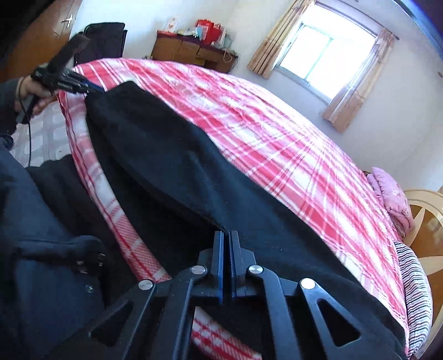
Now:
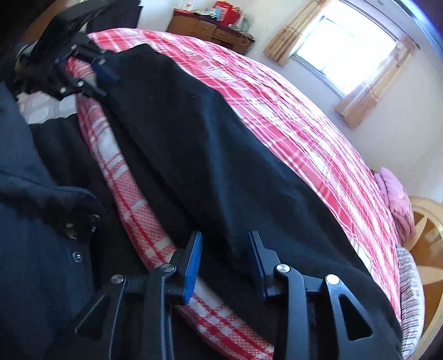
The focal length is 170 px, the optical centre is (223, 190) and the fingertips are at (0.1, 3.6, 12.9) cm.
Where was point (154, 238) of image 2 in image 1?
[152, 270]
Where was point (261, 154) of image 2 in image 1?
[241, 185]
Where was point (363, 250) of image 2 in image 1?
[351, 259]
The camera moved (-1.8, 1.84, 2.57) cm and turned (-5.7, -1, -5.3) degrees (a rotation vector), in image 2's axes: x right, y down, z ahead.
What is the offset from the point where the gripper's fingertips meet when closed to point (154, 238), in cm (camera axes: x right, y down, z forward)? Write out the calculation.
In image 1: (152, 270)
Lens distortion: too large to triangulate
Depth by eye ≈ 12.3 cm
Right of the camera ≈ -5.4 cm
Down from the camera ≈ 3.8 cm
From the fingertips = (right, down, depth) − fingertips = (-5.4, 3.8, 12.3) − (0.1, 3.6, 12.9) = (-5.5, 0.2, -0.6) cm
Between the fingers? no
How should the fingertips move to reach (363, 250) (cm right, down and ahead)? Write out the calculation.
In image 1: (351, 259)
Lens distortion: too large to triangulate
Depth by eye ≈ 19.8 cm
Right of the camera ≈ 23.5 cm
Down from the camera ≈ 10.0 cm
From the fingertips = (right, down, depth) − fingertips = (23.5, 10.0, 19.8) − (0.1, 3.6, 12.9) = (23.4, 6.4, 6.9) cm
Between the fingers? no
